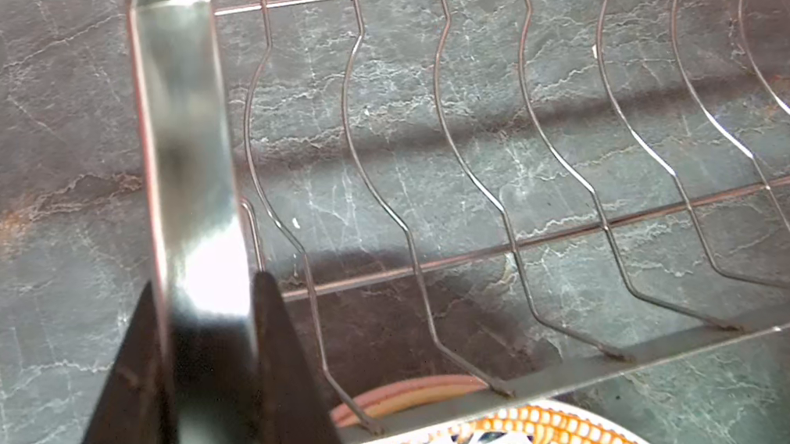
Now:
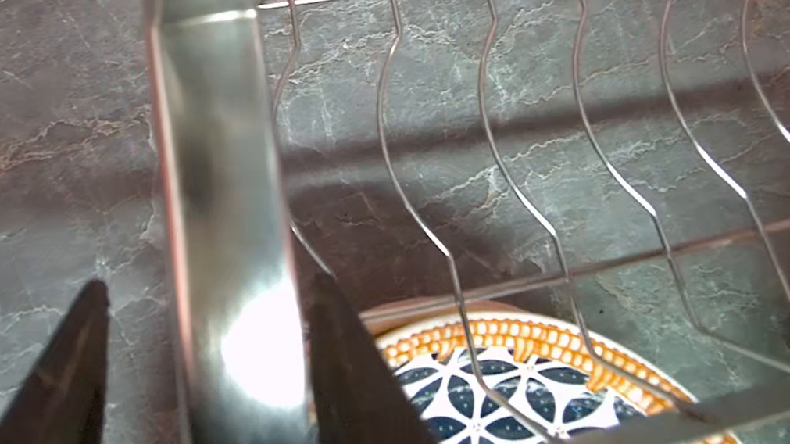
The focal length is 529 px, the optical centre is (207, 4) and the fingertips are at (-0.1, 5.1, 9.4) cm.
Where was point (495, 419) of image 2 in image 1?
out of view
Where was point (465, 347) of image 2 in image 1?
[485, 430]
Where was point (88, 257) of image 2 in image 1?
[110, 313]
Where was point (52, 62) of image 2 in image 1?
[83, 114]
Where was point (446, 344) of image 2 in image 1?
[467, 426]
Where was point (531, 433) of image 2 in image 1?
out of view
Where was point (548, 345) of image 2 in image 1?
[568, 433]
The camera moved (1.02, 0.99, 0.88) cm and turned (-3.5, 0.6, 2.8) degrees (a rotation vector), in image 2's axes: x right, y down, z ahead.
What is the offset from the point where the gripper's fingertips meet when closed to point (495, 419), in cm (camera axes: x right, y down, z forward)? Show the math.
Same point in image 1: out of view, so can't triangulate
Depth by eye: about 16.5 cm
Right of the camera: about 9.0 cm
Down from the camera: about 12.1 cm
From the fingertips = (right, down, depth) - fingertips = (9.0, 12.1, 16.5) - (-0.1, 5.1, 9.4) = (9.1, 7.0, 7.1) cm
If I closed now, would that point be between the fingertips? no
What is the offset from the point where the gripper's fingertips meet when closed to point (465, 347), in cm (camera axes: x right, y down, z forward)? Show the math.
Same point in image 1: (485, 430)
Lens distortion: small
Corrected for the turn = (485, 430) rotated by (3.5, -0.6, -2.8) degrees = (485, 364)
Shift in x = 485 - 465 = 20 px
Pixels from centre = 485 - 207 = 278 px
Depth = (focal length * move right - pixels from centre * move ahead) / shift = (529 * 1.02 - 278 * 0.88) / 20 = (539.58 - 244.64) / 20 = 294.94 / 20 = 14.7 cm
Right of the camera: about 7.2 cm
Down from the camera: about 8.9 cm
From the fingertips = (right, down, depth) - fingertips = (7.2, 8.9, 14.7) - (-0.1, 5.1, 9.4) = (7.3, 3.8, 5.3) cm
If I closed now, would that point be between the fingertips? no
